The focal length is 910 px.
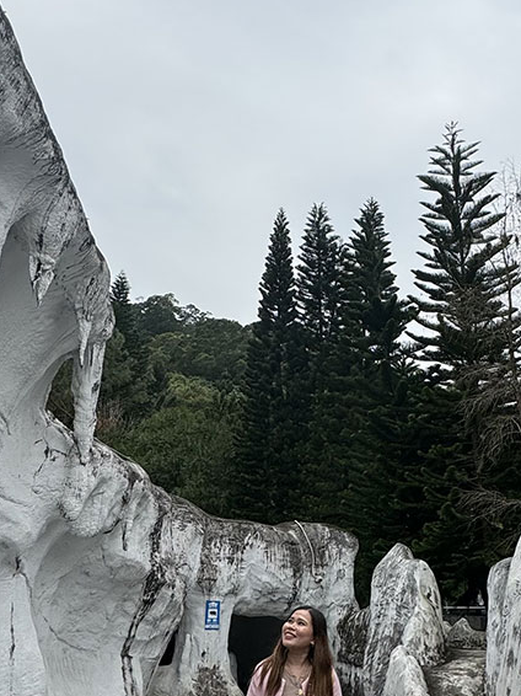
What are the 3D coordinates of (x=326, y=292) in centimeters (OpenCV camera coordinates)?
(274, -225, 3744)

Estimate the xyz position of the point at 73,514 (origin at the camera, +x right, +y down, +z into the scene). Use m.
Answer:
(-1.70, 1.53, 8.43)

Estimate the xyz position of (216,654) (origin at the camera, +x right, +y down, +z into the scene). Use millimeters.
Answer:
(-770, 5433, 15851)

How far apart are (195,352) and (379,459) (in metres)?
26.1

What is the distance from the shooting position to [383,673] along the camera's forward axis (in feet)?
43.8

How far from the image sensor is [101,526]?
9419mm

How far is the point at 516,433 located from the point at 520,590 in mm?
13666

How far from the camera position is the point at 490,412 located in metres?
20.5

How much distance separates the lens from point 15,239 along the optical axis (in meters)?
6.28

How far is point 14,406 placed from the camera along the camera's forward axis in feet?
23.5

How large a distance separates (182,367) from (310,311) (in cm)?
1206

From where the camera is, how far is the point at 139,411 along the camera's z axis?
122ft

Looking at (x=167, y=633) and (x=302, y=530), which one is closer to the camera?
(x=167, y=633)

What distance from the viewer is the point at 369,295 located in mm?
28121

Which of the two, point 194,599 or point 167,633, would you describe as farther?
point 194,599

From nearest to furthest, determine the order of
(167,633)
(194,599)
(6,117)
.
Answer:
(6,117)
(167,633)
(194,599)

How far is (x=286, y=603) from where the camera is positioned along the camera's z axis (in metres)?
17.6

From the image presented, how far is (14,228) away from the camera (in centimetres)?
604

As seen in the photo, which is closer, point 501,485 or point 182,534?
point 182,534

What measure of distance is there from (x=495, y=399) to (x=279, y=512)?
1150 cm

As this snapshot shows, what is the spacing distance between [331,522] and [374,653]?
42.3 feet

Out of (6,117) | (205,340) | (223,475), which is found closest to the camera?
(6,117)

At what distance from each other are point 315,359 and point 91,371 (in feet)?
83.5
